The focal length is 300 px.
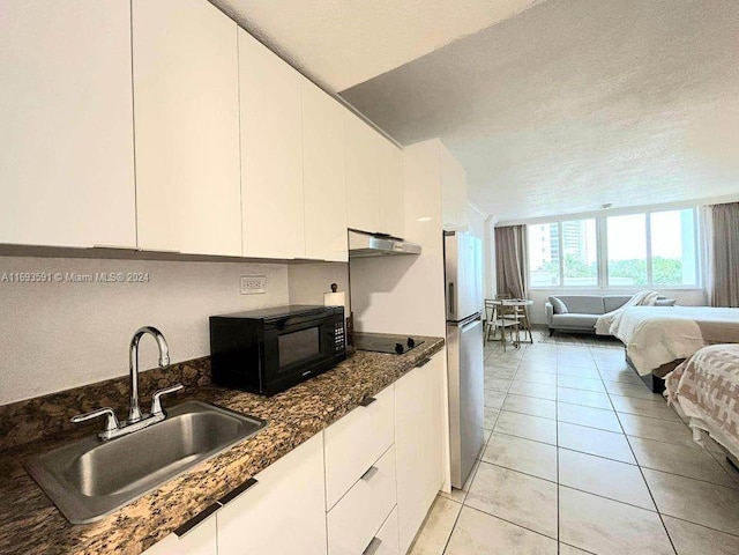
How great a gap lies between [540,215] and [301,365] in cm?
677

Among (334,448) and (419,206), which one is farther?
(419,206)

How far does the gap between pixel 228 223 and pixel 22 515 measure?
0.74 meters

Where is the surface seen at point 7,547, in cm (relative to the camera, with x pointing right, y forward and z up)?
(-55, 46, -41)

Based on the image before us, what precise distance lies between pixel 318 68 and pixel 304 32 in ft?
0.65

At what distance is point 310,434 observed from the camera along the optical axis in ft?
2.76

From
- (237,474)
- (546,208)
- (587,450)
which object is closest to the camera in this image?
(237,474)

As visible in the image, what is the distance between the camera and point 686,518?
1554mm

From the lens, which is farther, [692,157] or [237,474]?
[692,157]

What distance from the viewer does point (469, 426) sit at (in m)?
1.93

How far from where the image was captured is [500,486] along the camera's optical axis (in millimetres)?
1844

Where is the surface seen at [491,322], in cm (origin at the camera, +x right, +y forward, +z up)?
(226, 559, -83)

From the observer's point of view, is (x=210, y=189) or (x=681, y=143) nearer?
(x=210, y=189)

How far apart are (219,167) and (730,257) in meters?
7.99

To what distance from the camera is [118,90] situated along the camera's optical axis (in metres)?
0.72

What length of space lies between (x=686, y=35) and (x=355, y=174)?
1.74m

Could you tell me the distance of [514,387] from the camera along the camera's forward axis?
11.1 ft

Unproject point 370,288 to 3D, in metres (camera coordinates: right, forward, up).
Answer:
(0.00, 2.01, -0.07)

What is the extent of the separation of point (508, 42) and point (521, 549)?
2.41 meters

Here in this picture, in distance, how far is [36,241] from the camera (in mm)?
603

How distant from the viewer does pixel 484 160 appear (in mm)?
3088

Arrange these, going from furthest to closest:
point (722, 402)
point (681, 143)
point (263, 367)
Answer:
point (681, 143), point (722, 402), point (263, 367)

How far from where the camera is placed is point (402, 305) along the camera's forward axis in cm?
190
